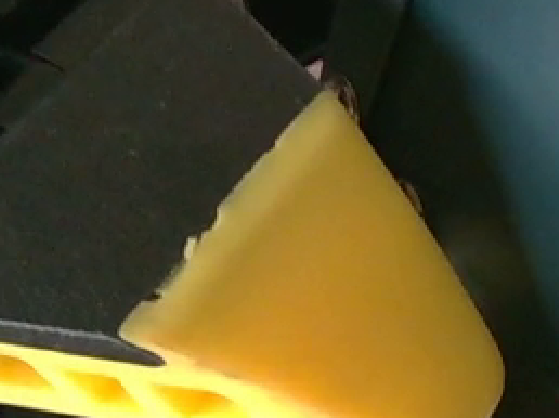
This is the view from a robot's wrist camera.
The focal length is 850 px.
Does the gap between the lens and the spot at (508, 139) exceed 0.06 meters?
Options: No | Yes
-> Yes
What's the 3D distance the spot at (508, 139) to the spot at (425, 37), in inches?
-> 0.7 inches
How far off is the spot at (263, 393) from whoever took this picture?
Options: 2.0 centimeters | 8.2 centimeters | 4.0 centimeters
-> 8.2 centimeters
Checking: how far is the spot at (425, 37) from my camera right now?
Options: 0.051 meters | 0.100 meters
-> 0.100 meters
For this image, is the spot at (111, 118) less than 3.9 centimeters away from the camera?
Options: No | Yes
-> No
